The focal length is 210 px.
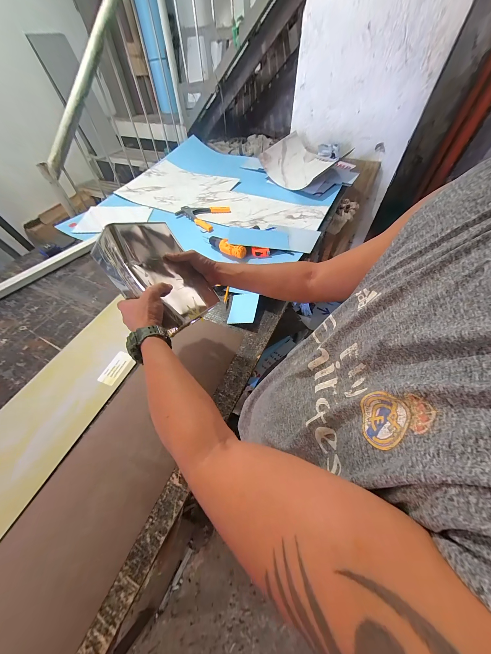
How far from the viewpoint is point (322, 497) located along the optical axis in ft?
0.460

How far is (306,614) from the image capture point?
0.110 metres

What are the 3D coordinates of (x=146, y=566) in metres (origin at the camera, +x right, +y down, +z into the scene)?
(-0.187, 0.454, 0.400)

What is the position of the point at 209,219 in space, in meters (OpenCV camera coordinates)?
(-0.188, -0.561, 1.100)

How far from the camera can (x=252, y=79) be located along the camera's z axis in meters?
1.626

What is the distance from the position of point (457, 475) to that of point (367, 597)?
0.071m

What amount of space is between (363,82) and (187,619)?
2698mm

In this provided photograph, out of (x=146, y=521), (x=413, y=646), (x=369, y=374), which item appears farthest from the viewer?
(x=146, y=521)

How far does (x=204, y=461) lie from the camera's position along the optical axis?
19.4cm

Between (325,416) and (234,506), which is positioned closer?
(234,506)

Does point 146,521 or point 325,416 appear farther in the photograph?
point 146,521

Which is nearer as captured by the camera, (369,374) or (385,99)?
(369,374)

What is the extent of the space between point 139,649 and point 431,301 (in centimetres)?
162.3

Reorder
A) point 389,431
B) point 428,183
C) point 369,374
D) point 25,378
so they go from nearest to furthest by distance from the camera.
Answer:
point 389,431 → point 369,374 → point 25,378 → point 428,183

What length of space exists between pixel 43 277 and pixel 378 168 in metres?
1.949

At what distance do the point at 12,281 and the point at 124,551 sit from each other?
1074 millimetres

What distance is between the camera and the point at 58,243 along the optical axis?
6.110ft

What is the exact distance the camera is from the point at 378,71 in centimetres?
106.2

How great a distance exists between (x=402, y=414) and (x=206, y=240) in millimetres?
1023

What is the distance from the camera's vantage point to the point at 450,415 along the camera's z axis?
0.121m

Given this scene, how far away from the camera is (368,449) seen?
0.161 m

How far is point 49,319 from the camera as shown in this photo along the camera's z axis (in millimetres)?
778

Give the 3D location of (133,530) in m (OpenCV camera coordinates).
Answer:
(-0.227, 0.415, 0.429)
